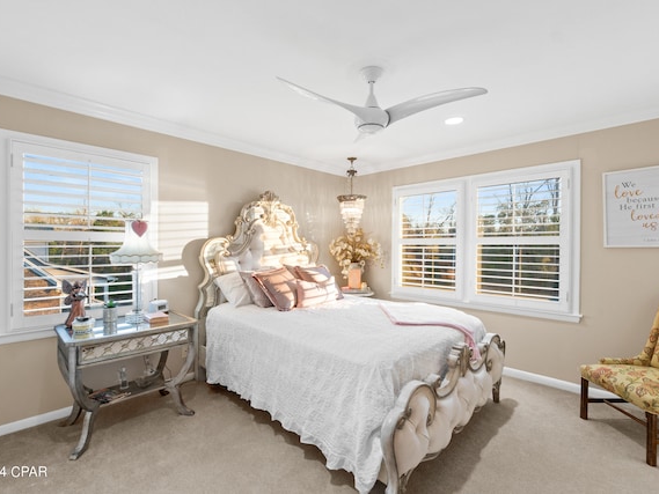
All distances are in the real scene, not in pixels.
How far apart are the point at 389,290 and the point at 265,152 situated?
245 centimetres

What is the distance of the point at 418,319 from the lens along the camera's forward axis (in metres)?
2.76

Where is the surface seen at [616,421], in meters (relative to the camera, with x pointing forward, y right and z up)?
(2.75, 2.27, -1.38)

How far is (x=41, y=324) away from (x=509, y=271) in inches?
170

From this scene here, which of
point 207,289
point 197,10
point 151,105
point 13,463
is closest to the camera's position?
point 197,10

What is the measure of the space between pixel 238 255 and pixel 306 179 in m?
1.55

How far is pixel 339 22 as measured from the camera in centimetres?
188

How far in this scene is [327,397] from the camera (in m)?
2.16

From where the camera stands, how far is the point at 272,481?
208 cm

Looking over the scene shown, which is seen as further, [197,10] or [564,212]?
[564,212]

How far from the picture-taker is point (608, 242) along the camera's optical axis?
10.3 feet

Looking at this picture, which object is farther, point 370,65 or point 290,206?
point 290,206

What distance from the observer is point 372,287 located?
16.8 feet

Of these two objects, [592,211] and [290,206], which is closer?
[592,211]

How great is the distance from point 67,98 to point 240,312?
2200 mm

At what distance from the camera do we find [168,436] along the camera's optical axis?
257cm

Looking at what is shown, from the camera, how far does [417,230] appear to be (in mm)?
4615

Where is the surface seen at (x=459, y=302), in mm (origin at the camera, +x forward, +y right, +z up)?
(4144, 1541, -660)

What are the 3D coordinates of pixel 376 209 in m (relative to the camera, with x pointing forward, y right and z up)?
(5.03, 0.68, 0.53)

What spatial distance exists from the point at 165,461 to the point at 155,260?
4.74 feet

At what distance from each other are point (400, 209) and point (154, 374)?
3.42 m

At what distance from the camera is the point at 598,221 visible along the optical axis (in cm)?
321

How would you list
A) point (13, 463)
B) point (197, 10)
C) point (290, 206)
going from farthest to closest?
point (290, 206), point (13, 463), point (197, 10)
